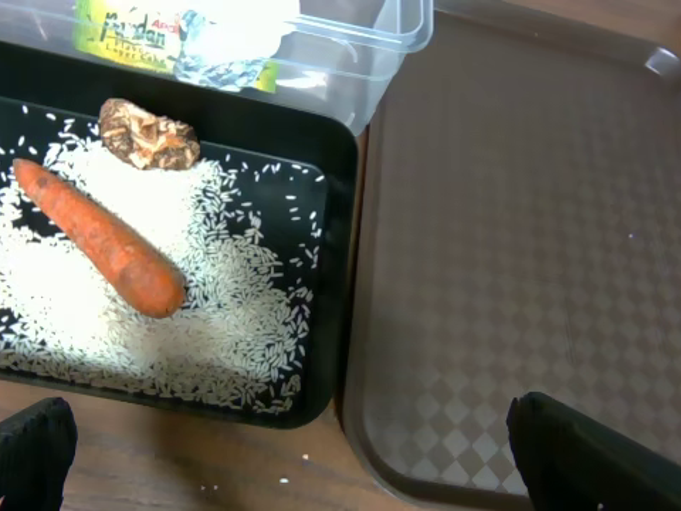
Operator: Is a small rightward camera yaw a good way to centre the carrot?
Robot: no
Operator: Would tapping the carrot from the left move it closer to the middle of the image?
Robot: yes
